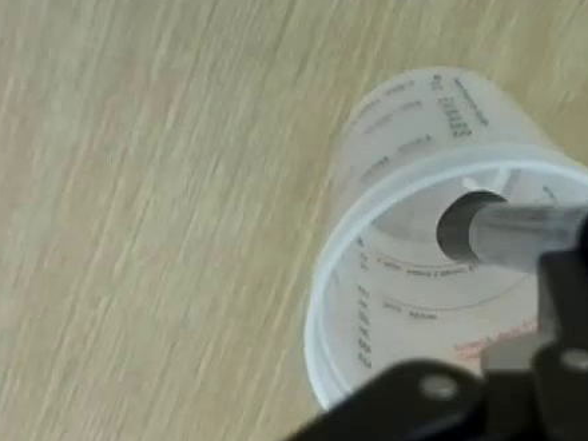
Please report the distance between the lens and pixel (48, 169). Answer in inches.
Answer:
Around 12.9 inches.
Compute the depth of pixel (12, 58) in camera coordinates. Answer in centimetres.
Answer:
Around 31.2 centimetres.
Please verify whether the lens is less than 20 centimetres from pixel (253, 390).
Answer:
No.
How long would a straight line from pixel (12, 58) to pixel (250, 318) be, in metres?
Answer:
Around 0.116 metres.
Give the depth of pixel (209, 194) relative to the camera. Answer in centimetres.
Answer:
Around 33.2 centimetres.
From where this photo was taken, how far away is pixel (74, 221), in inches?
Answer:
Around 13.2 inches.
